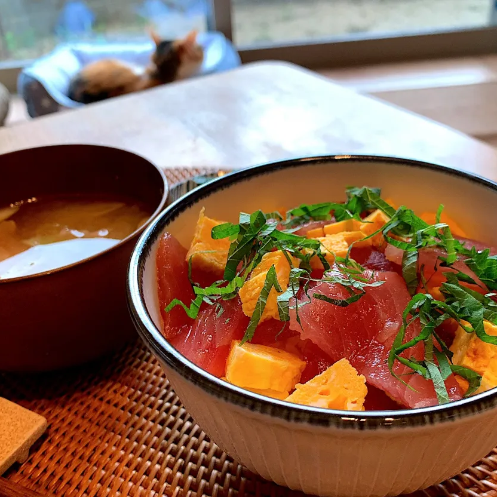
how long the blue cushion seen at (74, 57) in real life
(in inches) 20.7
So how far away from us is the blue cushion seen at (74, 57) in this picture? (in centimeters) 220.5
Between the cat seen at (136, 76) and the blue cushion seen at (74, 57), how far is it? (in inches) 8.9
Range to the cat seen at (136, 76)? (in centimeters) 208.1
